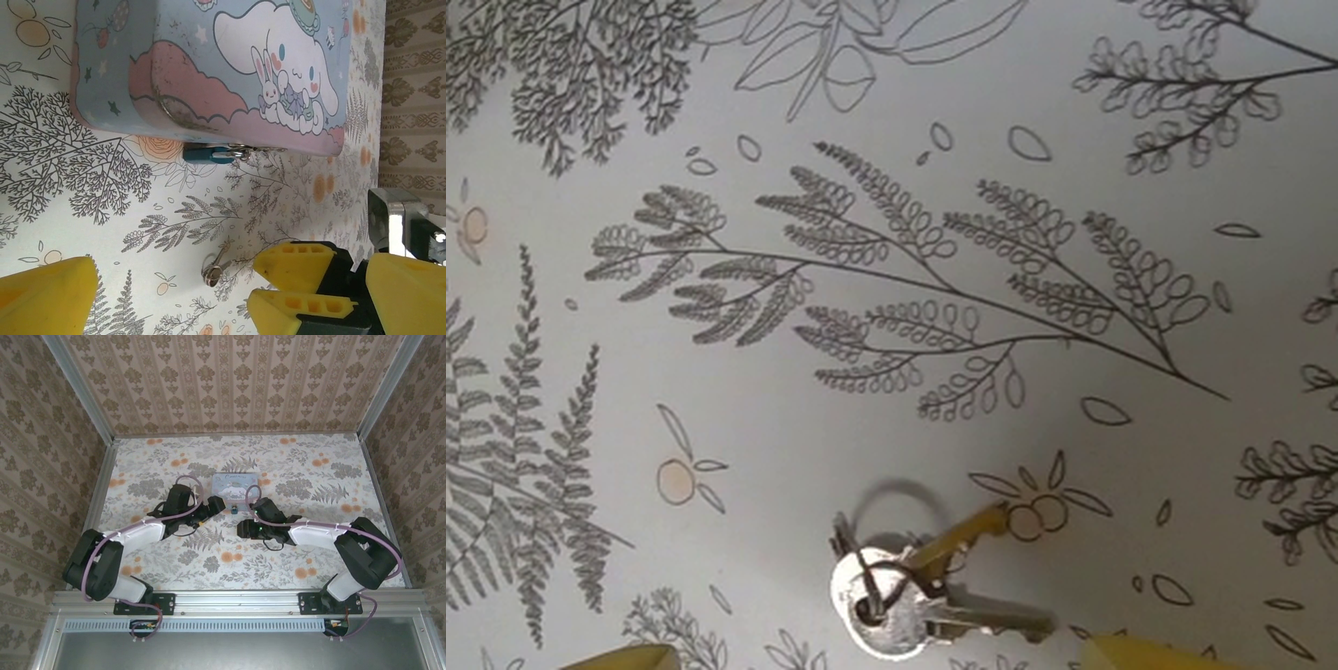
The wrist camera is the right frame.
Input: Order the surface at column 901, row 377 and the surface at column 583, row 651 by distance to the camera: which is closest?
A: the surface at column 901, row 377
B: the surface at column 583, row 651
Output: A
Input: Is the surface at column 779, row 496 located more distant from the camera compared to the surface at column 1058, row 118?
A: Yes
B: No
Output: A
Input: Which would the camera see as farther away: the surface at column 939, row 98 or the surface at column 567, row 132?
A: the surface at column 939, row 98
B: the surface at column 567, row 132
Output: B
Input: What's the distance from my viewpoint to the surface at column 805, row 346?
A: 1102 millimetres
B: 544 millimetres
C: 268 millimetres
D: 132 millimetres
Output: D
